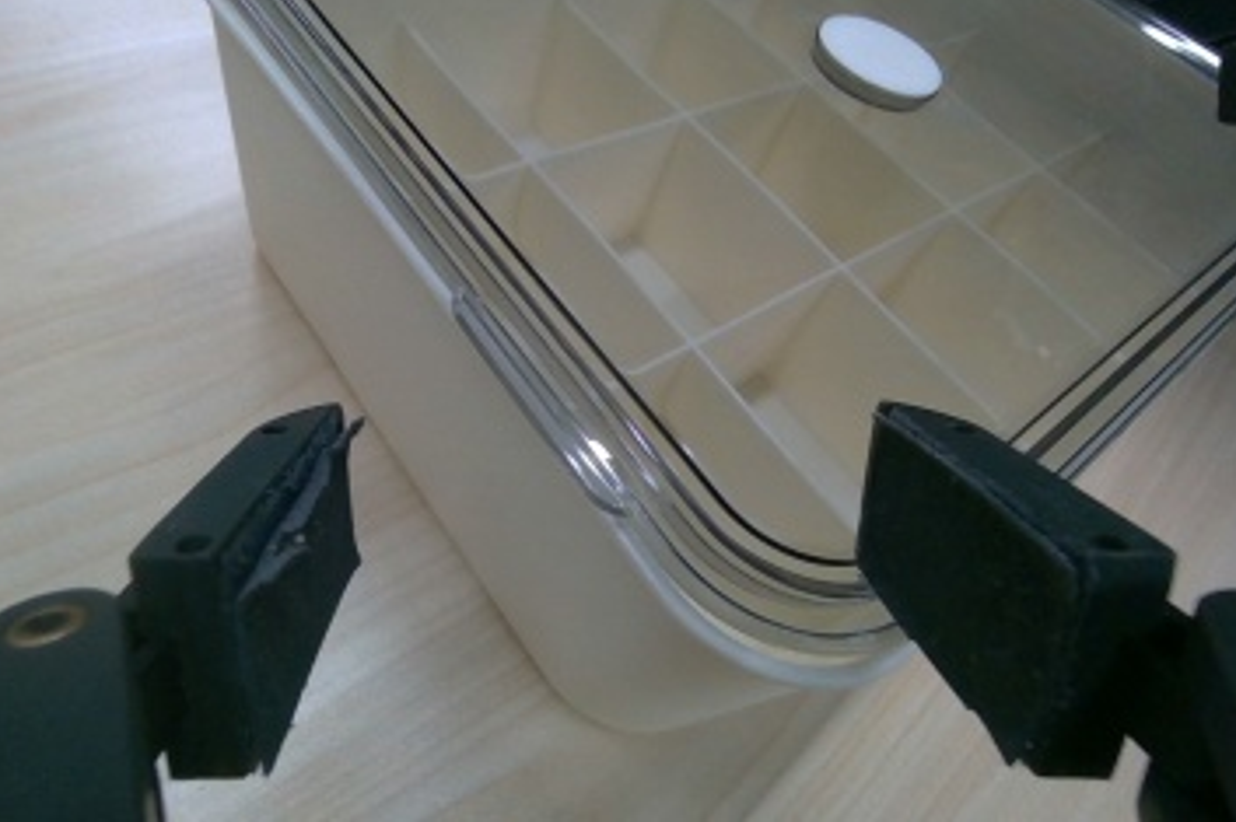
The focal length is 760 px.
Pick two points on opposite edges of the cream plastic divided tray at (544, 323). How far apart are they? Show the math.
True span ≈ 18.7 cm
Edge pixels: (334, 356), (1188, 356)
Span in pixels = 1188 − 334 = 854 px
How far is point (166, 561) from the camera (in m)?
0.064
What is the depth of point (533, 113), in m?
0.262
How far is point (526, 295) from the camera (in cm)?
11.4
